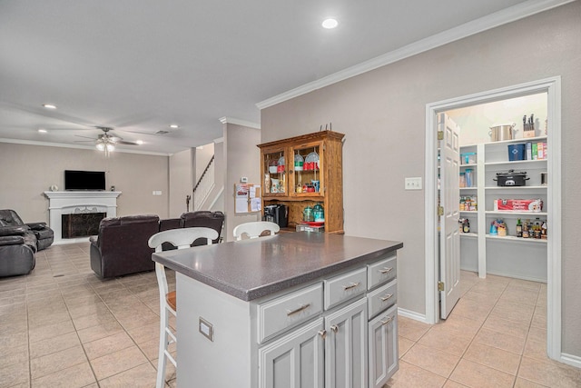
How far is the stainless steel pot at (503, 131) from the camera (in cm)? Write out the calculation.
Edges: (489, 133), (514, 131)
Real size ≈ 36.4 cm
Apparent size = sqrt((514 - 489)^2 + (133 - 131)^2) = 25 px
Focal length ≈ 290 px
Distance from the camera = focal length * real size / apparent size = 290 * 36.4 / 25 = 422.2 cm
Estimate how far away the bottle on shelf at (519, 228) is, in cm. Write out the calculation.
Edges: (518, 218), (519, 237)
Real size ≈ 27.0 cm
Apparent size = sqrt((519 - 518)^2 + (237 - 218)^2) = 19 px
Distance from the camera = focal length * real size / apparent size = 290 * 27.0 / 19 = 412.1 cm
